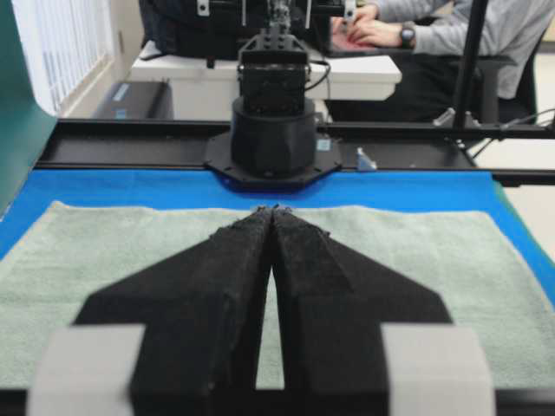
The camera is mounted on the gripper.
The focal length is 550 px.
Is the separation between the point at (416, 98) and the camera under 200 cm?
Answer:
yes
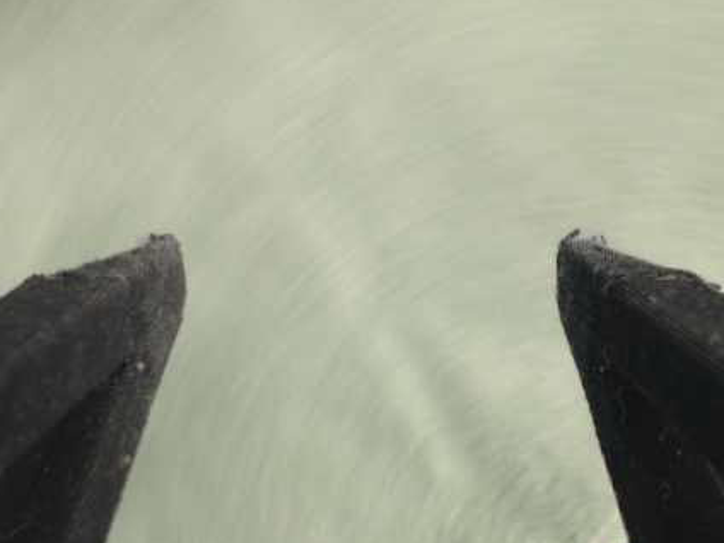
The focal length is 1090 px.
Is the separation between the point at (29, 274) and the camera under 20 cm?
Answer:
no
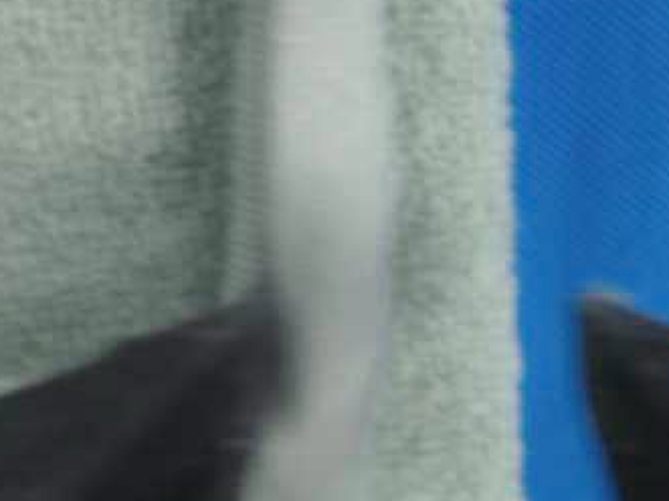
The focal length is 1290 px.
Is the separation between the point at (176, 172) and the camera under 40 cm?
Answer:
yes
